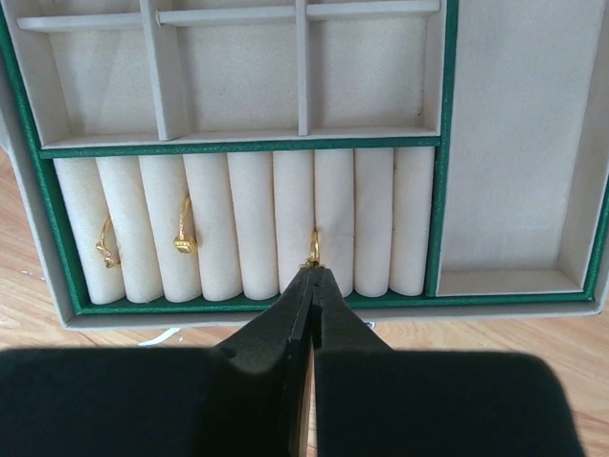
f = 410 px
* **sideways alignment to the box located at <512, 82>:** right 7.3 centimetres
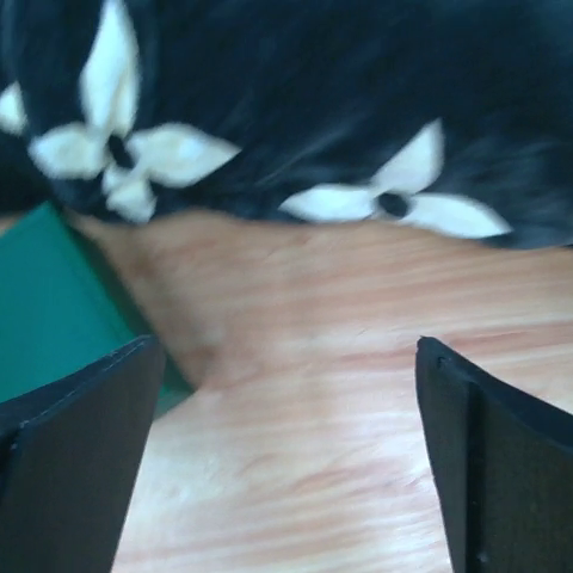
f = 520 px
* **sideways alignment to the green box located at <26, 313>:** left 19.4 centimetres
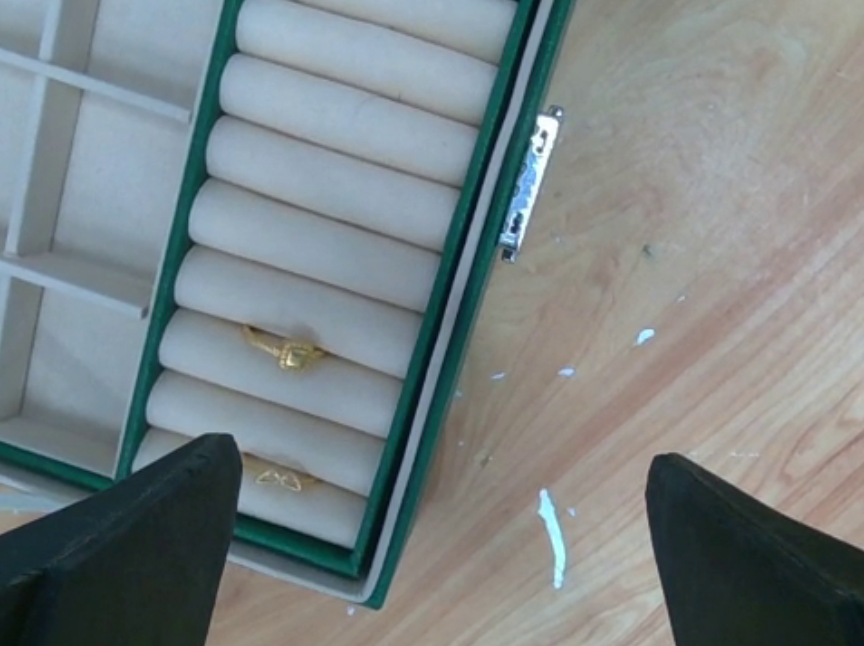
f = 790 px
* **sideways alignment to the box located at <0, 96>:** left 11.8 centimetres
